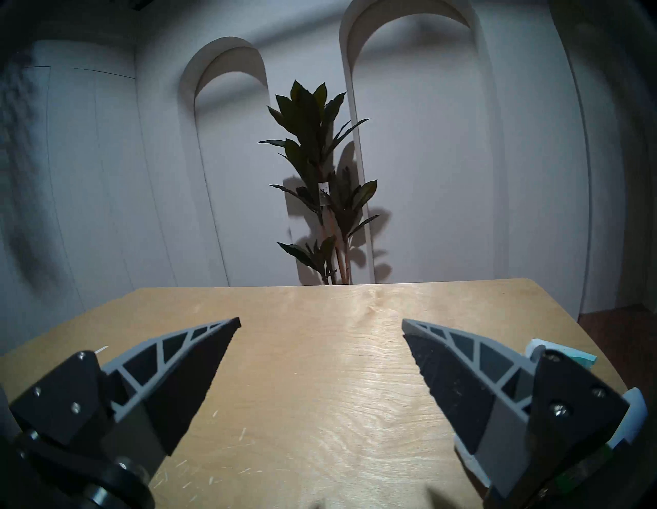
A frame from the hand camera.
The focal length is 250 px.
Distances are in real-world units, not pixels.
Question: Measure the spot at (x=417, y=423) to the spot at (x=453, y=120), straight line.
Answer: 163.7 centimeters

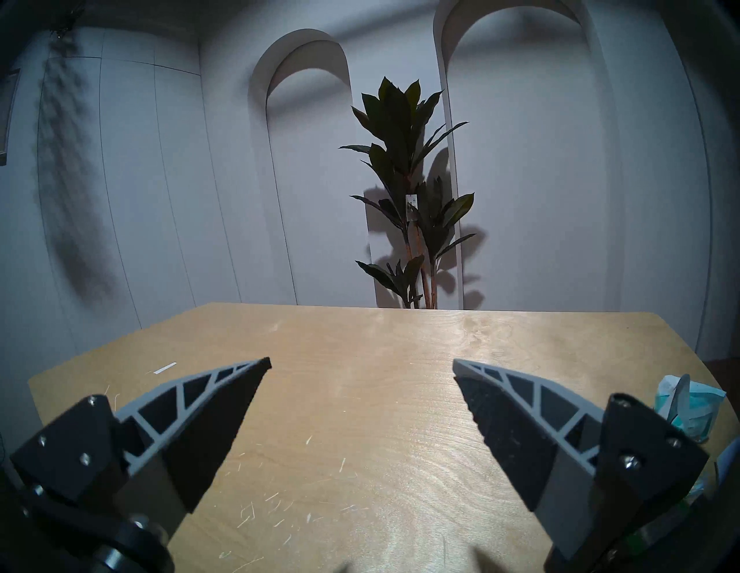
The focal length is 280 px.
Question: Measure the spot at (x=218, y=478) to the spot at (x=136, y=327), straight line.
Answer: 178.8 centimeters

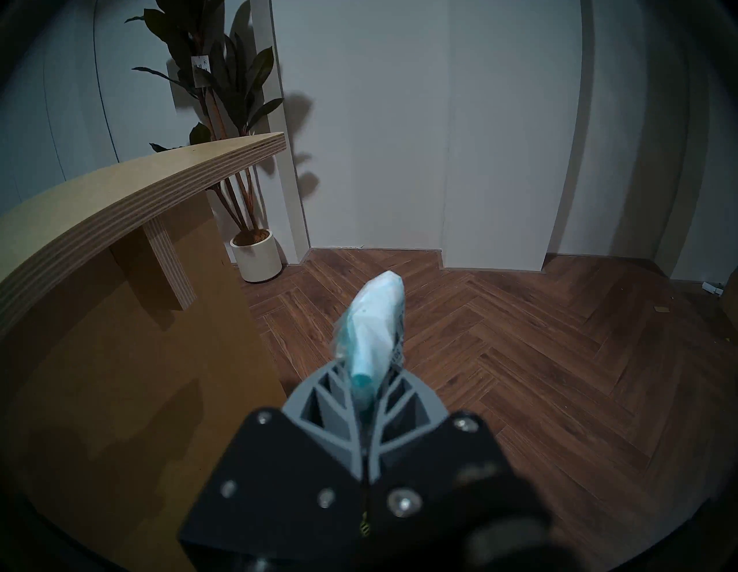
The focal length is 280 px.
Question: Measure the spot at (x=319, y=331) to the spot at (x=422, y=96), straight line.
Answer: 111.9 centimeters

